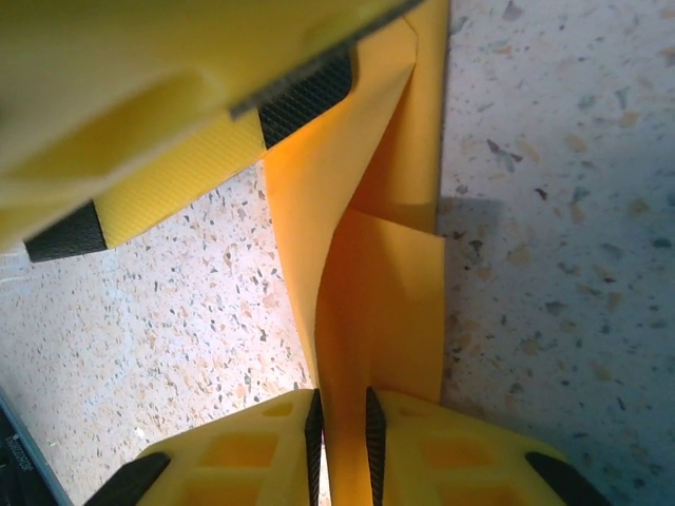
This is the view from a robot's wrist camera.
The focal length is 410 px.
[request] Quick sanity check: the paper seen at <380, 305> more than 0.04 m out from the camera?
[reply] Yes.
